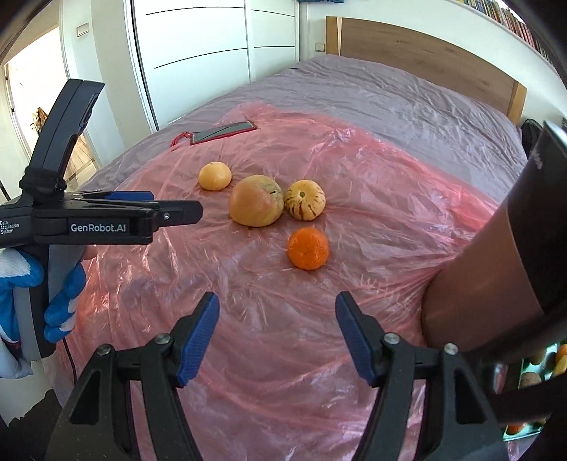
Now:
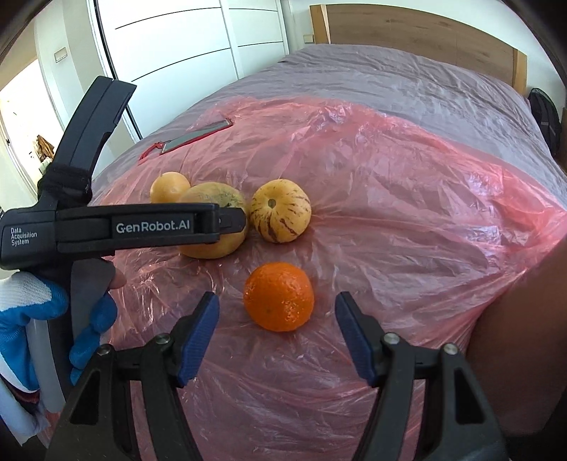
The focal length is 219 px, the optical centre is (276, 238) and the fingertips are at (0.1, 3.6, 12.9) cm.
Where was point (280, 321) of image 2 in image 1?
[310, 259]
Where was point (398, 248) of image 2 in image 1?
[378, 229]
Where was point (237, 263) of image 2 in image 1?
[276, 230]
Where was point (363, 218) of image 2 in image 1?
[357, 210]
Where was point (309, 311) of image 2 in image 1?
[325, 259]
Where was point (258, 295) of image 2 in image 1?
[299, 244]
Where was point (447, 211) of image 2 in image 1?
[412, 212]
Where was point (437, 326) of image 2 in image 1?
[401, 275]
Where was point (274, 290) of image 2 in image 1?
[309, 242]
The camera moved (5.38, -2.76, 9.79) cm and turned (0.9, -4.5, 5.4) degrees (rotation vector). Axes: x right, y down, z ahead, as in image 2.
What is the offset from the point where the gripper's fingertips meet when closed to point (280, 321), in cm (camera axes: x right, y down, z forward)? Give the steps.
In image 1: (310, 259)
Lens distortion: small
Without the rotation = (310, 259) rotated by (-0.9, 4.5, -5.4) degrees = (330, 259)
Shift in y = 259 − 321 = -62 px
Pixels from centre = 259 − 238 = 21 px
Depth = (focal length × move down − pixels from centre × move ahead) ÷ shift = (219 × (-2.76) − 21 × 9.79) ÷ (-62) = (-604.44 − 205.59) ÷ (-62) = -810.03 ÷ (-62) = 13.1 cm
Right of the camera ≈ 0.2 cm
Down from the camera ≈ 5.3 cm
From the fingertips = (right, down, depth) − fingertips = (0.2, 5.3, 13.1) − (0.1, 3.6, 12.9) = (0.1, 1.7, 0.2) cm
If I closed now, would that point be between the fingertips? maybe
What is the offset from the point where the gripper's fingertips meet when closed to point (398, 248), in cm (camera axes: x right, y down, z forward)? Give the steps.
In image 1: (378, 229)
Lens distortion: too large to triangulate
Estimated depth ≈ 14.7 cm
Right of the camera ≈ 9.3 cm
Down from the camera ≈ 0.8 cm
From the fingertips = (right, down, depth) − fingertips = (9.3, 0.8, 14.7) − (0.1, 3.6, 12.9) = (9.2, -2.8, 1.8) cm
If I closed now, would that point be between the fingertips? no
